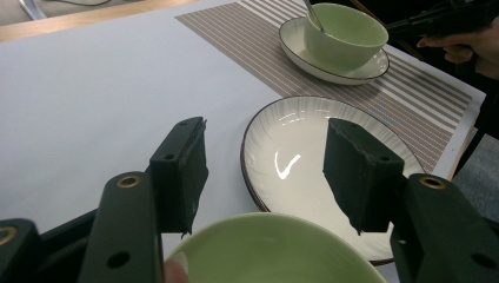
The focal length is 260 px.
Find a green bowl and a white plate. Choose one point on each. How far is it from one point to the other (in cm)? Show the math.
Green bowl: at (260, 247), depth ≈ 14.8 cm
White plate: at (370, 70), depth ≈ 39.5 cm
Offset in the image plane ≈ 25.0 cm
Depth offset = 39.5 - 14.8 = 24.7 cm
Straight-line distance = √(offset in the image plane² + depth offset²) = √(25.0² + 24.7²) = 35.1 cm
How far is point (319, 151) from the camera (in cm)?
28.1
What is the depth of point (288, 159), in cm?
26.6
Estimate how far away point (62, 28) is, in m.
0.38
